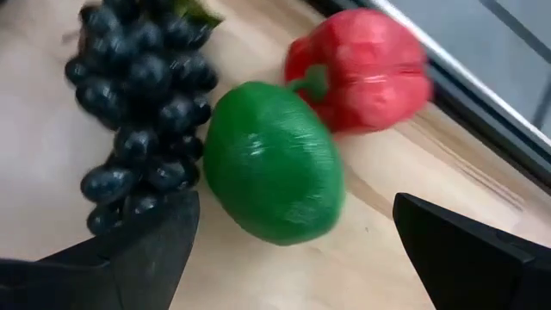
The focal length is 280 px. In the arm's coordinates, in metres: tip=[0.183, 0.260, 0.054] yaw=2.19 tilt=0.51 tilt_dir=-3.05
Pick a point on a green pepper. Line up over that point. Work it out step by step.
Green pepper: at (275, 173)
Spot straight below the gripper: (290, 203)
Error right in the image ≈ -0.007 m
Error up in the image ≈ 0.012 m
Image right, in the arm's axes = (cos(yaw), sin(yaw)) = (cos(2.19), sin(2.19)) = (-0.580, 0.814)
Image up, in the arm's axes = (-sin(yaw), cos(yaw)) = (-0.814, -0.580)
Move = error right × image right + error up × image up = -0.007 × (-0.580, 0.814) + 0.012 × (-0.814, -0.580) = (-0.006, -0.013) m
New position = tip + move = (0.183, 0.260) + (-0.006, -0.013) = (0.177, 0.247) m
Length of the move = √((-0.006)² + (-0.013)²) = 0.014 m
Lined up already (within 0.02 m)? 0.014 < 0.02, so yes
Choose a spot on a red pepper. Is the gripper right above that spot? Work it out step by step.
Red pepper: at (362, 66)
Spot straight below the gripper: (290, 203)
Error right in the image ≈ 0.045 m
Error up in the image ≈ 0.071 m
Image right, in the arm's axes = (cos(yaw), sin(yaw)) = (cos(2.19), sin(2.19)) = (-0.580, 0.814)
Image up, in the arm's axes = (-sin(yaw), cos(yaw)) = (-0.814, -0.580)
Move = error right × image right + error up × image up = 0.045 × (-0.580, 0.814) + 0.071 × (-0.814, -0.580) = (-0.084, -0.005) m
New position = tip + move = (0.183, 0.260) + (-0.084, -0.005) = (0.099, 0.255) m
Length of the move = √((-0.084)² + (-0.005)²) = 0.084 m
Lined up (within 0.02 m)? 0.084 ≥ 0.02, so no
